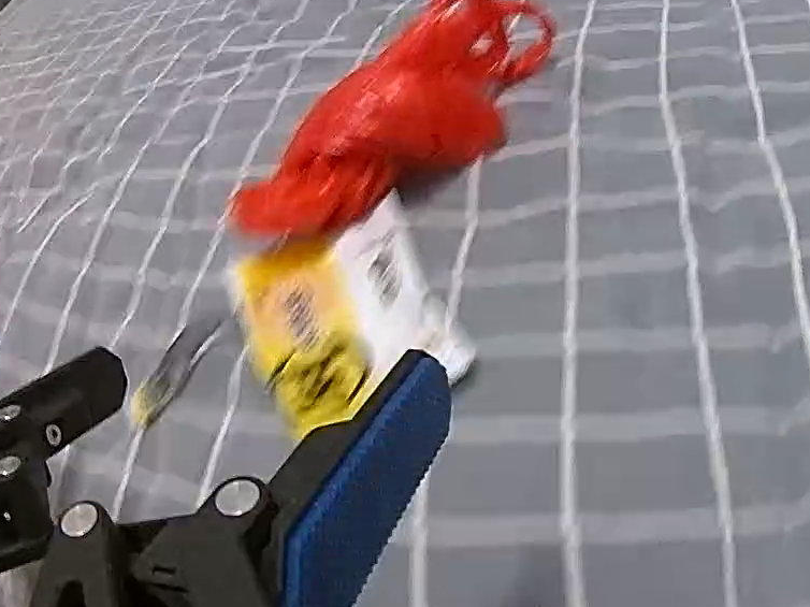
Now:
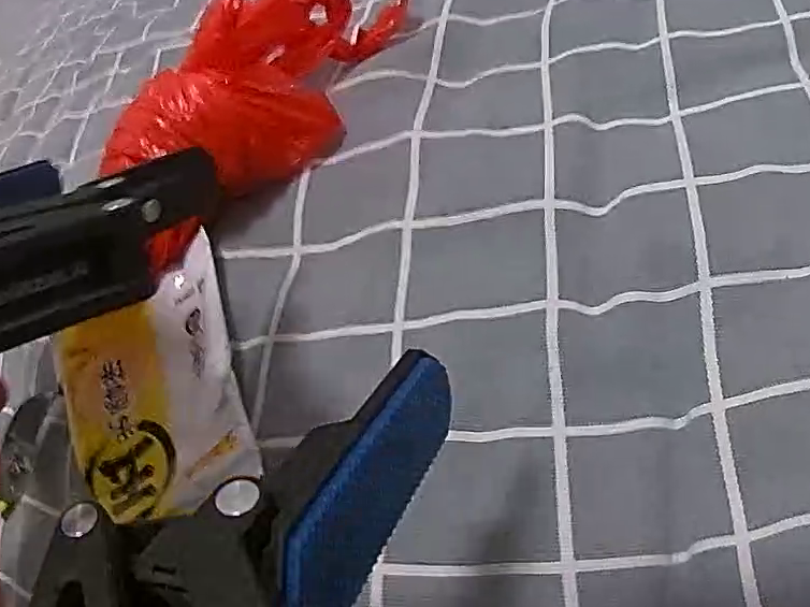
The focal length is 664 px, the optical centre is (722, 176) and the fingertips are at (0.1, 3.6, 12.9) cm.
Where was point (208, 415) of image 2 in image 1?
[402, 334]
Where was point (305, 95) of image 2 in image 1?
[480, 101]
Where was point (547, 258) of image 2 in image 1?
[684, 235]
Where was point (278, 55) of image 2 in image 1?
[453, 68]
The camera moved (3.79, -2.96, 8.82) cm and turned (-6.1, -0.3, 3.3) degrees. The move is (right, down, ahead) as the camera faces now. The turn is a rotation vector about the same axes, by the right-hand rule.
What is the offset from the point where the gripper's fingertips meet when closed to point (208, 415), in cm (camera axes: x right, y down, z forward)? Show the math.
Match in image 1: (402, 334)
Lens distortion: too large to triangulate
Depth by eye ≈ 14.7 cm
Right of the camera ≈ -15.7 cm
Down from the camera ≈ 7.3 cm
Offset = (right, down, depth) - fingertips = (-15.7, 7.3, 14.7) - (0.1, 3.6, 12.9) = (-15.8, 3.7, 1.8) cm
Is that point where the fingertips would close? no
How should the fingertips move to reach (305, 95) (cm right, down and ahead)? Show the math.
Match in image 1: (480, 101)
Lens distortion: too large to triangulate
Depth by eye ≈ 20.6 cm
Right of the camera ≈ -15.2 cm
Down from the camera ≈ -3.0 cm
Offset = (right, down, depth) - fingertips = (-15.2, -3.0, 20.6) - (0.1, 3.6, 12.9) = (-15.3, -6.6, 7.7) cm
Is that point where the fingertips would close? no
